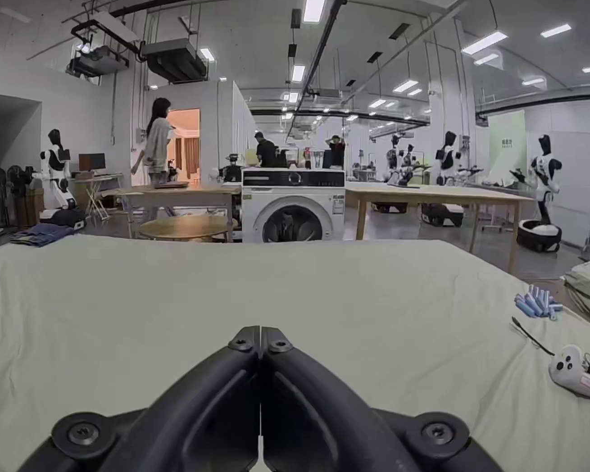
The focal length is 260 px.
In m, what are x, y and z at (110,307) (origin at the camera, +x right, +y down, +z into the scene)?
(-0.387, 0.164, 0.439)

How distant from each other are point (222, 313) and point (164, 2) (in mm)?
4615

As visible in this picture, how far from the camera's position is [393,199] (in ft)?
4.701

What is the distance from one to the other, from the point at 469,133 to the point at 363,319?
693.7cm

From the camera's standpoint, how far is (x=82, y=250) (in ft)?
2.412

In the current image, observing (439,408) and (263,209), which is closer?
(439,408)

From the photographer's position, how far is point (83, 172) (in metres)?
3.750

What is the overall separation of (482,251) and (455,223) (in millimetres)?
1173

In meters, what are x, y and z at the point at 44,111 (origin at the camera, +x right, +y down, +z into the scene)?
(-4.512, -2.230, 2.704)

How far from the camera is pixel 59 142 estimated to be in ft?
7.821

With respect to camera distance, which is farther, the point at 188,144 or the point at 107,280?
the point at 188,144

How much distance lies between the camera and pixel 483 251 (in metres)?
2.675

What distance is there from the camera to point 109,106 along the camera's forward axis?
4.459m

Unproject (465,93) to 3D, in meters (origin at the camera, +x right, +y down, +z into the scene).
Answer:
(4.508, -3.467, 4.980)

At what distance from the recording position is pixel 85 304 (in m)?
0.425

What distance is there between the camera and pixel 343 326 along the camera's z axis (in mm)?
468

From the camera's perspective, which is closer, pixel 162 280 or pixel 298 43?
pixel 162 280

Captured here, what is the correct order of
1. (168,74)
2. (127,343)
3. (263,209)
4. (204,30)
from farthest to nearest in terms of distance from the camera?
(204,30)
(168,74)
(263,209)
(127,343)

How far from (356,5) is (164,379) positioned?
7.472 m

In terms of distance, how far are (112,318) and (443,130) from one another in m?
7.033

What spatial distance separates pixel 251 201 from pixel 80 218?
3.127 metres

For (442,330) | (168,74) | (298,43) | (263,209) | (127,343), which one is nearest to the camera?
(127,343)

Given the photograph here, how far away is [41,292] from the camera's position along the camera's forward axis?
1.339 feet
